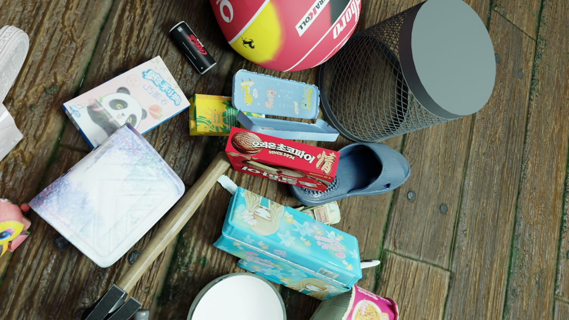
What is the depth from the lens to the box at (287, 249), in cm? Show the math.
Edge pixels: (223, 221), (361, 277)
Actual span parallel to the image plane ≈ 24.1 cm
Apparent span = sqrt((361 - 223)^2 + (277 - 221)^2) = 149 px
Focal length ≈ 410 px
Depth = focal length * actual span / apparent span = 410 * 24.1 / 149 = 66.3 cm
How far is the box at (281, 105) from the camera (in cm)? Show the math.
Edge pixels: (234, 107), (336, 130)
Actual span parallel to the image plane ≈ 17.5 cm
Apparent span = sqrt((336 - 234)^2 + (130 - 107)^2) = 105 px
Depth = focal length * actual span / apparent span = 410 * 17.5 / 105 = 68.3 cm
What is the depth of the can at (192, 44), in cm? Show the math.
Edge pixels: (174, 25), (209, 70)
Actual span parallel to the image plane ≈ 8.9 cm
Apparent span = sqrt((209 - 174)^2 + (70 - 25)^2) = 57 px
Depth = focal length * actual span / apparent span = 410 * 8.9 / 57 = 64.0 cm
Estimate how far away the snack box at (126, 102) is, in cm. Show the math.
Edge pixels: (78, 132), (176, 82)
Actual span parallel to the image plane ≈ 16.0 cm
Apparent span = sqrt((176 - 78)^2 + (132 - 82)^2) = 110 px
Depth = focal length * actual span / apparent span = 410 * 16.0 / 110 = 59.6 cm
